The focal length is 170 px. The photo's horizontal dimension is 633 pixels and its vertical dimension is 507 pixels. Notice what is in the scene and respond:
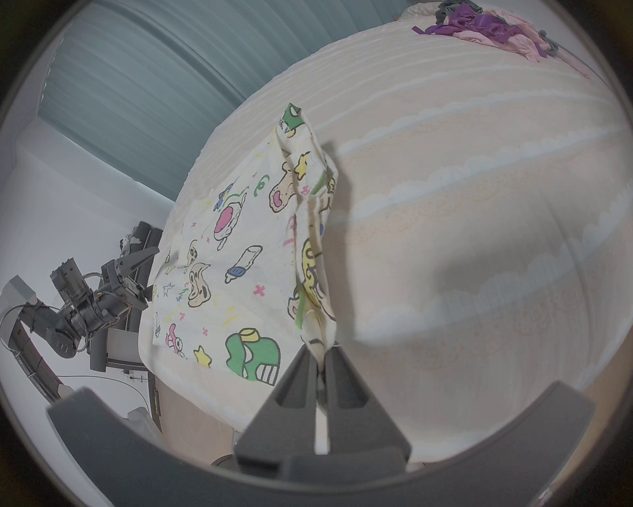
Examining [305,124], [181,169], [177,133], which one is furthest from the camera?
[181,169]

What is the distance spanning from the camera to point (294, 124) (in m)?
0.118

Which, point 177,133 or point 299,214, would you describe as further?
point 177,133

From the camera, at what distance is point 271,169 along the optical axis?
13.3cm

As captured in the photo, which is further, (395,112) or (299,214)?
(395,112)

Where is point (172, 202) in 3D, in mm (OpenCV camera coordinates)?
(-1849, -669, 1744)

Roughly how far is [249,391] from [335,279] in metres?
0.112

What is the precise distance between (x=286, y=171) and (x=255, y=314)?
103mm

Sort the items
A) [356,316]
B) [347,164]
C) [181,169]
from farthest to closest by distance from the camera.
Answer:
[181,169] → [347,164] → [356,316]

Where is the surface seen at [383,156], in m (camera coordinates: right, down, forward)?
(0.054, -0.078, 0.120)

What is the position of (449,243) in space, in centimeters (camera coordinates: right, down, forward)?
(7.2, -0.6, 7.7)

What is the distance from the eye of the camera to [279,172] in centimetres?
12.3

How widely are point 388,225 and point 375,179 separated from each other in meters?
0.042

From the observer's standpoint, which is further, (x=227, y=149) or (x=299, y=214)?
(x=227, y=149)

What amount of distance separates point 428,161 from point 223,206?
194 mm

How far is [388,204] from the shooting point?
10.5 centimetres

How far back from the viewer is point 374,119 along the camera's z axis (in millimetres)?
141

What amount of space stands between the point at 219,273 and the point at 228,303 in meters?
0.028

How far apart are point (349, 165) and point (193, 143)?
6.242 ft

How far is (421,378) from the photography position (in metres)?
0.063

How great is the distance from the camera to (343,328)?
0.299 feet

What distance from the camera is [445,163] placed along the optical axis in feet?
0.300

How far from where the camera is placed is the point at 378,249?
9.8 cm
